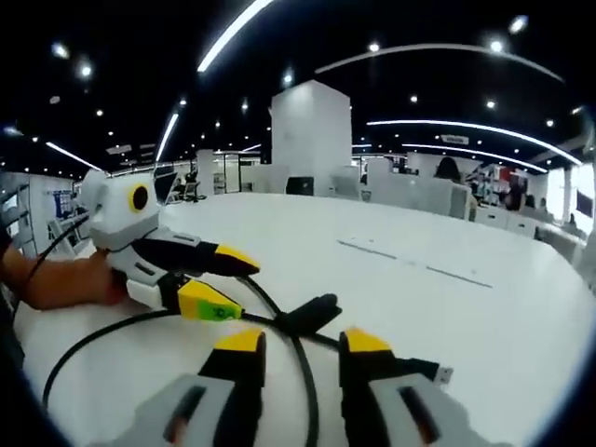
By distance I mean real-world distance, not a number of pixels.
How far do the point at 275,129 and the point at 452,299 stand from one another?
142.25 inches

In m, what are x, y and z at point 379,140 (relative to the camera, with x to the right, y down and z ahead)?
(2.304, -2.792, 4.889)

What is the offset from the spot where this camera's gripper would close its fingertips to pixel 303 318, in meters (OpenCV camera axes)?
(-0.009, 0.020, 0.039)

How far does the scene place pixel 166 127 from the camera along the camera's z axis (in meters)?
3.524

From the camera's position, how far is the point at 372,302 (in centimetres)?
18.8

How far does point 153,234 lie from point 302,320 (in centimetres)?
17.6

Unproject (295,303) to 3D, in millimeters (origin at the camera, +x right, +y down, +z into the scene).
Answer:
(-5, 70, 195)

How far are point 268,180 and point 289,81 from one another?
1.807 metres

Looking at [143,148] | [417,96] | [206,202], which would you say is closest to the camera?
[206,202]

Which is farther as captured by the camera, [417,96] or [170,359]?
[417,96]

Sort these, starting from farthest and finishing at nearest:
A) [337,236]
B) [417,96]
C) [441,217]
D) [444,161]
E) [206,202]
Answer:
[417,96] > [444,161] > [206,202] > [441,217] > [337,236]

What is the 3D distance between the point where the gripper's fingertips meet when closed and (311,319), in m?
0.043

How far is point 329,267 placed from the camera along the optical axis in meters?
0.271

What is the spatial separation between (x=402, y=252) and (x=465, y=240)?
0.233m

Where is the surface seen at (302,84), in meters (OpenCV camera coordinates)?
(0.030, -2.453, 2.471)

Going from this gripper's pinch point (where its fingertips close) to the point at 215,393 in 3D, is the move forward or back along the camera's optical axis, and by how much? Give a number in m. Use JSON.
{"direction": "back", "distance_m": 0.081}

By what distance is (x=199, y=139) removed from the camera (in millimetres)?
4837

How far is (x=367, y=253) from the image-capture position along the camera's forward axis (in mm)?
315

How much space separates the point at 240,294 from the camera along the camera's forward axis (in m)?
0.207

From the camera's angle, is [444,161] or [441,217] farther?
[444,161]

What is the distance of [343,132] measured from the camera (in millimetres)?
2973

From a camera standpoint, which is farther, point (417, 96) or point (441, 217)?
point (417, 96)

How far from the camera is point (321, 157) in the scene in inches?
110.32

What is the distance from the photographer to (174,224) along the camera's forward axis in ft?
1.847

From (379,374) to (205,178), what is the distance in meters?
6.239

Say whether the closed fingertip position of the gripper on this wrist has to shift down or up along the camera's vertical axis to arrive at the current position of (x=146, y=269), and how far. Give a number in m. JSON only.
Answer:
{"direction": "up", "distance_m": 0.028}

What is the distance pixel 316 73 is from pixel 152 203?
11.063 feet
